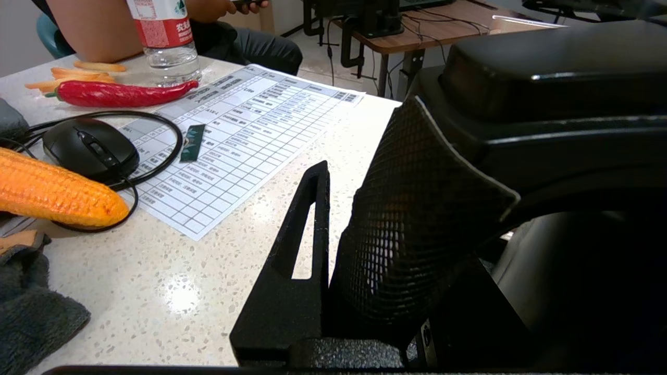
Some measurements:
1. Estimate the camera's range to the spot at (100, 336).
~8.3 inches
2. What is the true 3D distance from the spot at (100, 336) to the spot at (368, 145)?
~11.5 inches
3. depth check: the spot at (396, 23) vs the spot at (156, 350), which is farther
The spot at (396, 23)
4. Need the farther of the spot at (197, 269) and the spot at (265, 51) from the camera.
The spot at (265, 51)
5. Camera distance of the spot at (368, 145)?
~15.1 inches
